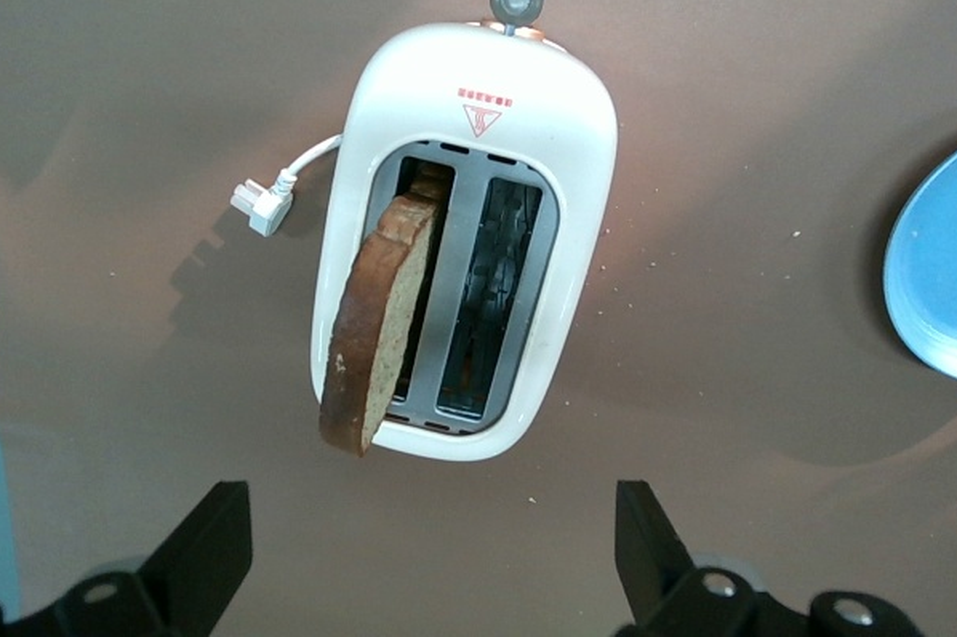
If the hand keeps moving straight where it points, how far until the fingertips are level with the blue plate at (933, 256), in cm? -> 28.0 centimetres in the pointing direction.
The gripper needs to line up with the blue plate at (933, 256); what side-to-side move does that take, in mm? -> Roughly 338 millimetres right for the blue plate at (933, 256).
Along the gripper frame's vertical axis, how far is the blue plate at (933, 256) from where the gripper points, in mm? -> The up/down move of the end effector in its own frame that lines it up with the blue plate at (933, 256) is 40 millimetres up.
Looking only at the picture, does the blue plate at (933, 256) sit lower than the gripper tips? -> No.
